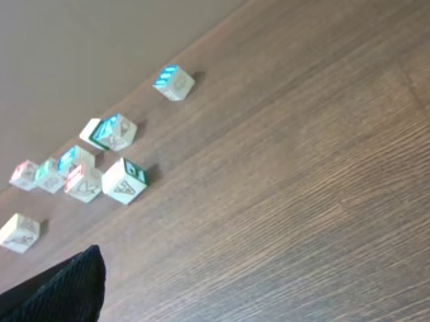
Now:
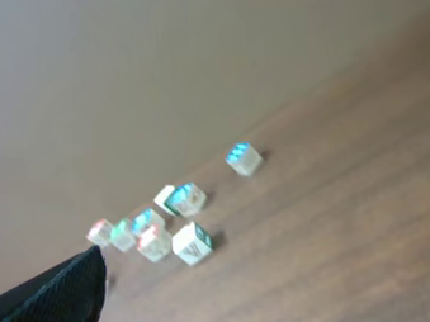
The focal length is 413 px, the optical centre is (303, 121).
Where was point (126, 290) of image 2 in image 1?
[59, 234]
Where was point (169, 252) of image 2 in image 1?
[100, 192]
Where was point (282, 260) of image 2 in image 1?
[221, 191]
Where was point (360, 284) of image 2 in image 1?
[305, 213]
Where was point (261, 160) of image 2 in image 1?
[194, 82]
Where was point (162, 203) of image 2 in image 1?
[88, 138]
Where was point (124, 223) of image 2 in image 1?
[49, 163]
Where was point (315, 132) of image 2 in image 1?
[249, 48]
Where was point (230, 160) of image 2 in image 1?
[158, 86]
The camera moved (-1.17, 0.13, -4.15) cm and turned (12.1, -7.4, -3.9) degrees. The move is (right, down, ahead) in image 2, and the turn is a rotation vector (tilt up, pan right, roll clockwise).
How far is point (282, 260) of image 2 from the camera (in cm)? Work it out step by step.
Match in image 1: (221, 191)
Lens distortion: small
Corrected for the turn = (221, 191) rotated by (-12.1, 7.4, 3.9) degrees = (265, 279)
Disparity in y = 279 - 260 = 19 px
Pixels from centre = 279 - 121 = 158 px
Depth = (focal length × move down - pixels from centre × move ahead) / disparity = (413 × 0.13 - 158 × (-4.15)) / 19 = (53.69 - (-655.7)) / 19 = 709.39 / 19 = 37.3 cm
